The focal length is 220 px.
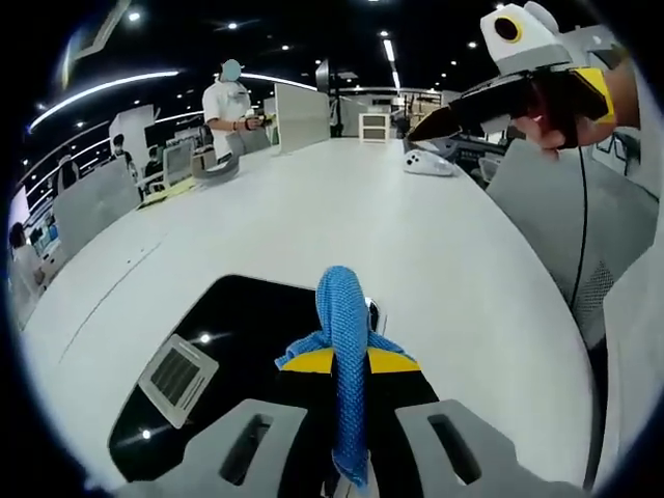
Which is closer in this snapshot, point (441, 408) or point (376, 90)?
point (441, 408)

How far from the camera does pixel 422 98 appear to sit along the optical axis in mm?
4798

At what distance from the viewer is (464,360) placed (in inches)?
4.80

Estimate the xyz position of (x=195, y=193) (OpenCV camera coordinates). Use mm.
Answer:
(-451, -181, 531)

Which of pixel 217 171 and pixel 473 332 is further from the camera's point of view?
pixel 217 171

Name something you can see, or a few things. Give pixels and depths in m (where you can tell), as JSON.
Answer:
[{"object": "white table", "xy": [342, 218], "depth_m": 0.307}, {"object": "mirror", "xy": [223, 348]}, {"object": "blue cleaning cloth", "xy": [343, 342], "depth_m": 0.100}]

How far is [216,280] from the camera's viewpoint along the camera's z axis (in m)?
0.193

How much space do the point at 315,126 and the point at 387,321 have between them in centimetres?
141.0

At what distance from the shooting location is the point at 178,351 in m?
0.122

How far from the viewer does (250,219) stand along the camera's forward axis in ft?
1.060

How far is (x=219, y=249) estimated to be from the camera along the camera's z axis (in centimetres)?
25.3

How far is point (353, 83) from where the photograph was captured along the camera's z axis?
484.1 cm

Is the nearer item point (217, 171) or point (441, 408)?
point (441, 408)

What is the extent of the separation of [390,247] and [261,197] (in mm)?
295

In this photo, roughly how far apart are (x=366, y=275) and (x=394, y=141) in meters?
1.337

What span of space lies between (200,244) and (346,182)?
32.0 centimetres

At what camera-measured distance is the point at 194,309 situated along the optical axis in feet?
0.524

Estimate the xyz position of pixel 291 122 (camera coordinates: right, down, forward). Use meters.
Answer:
(-0.278, -0.672, 0.960)
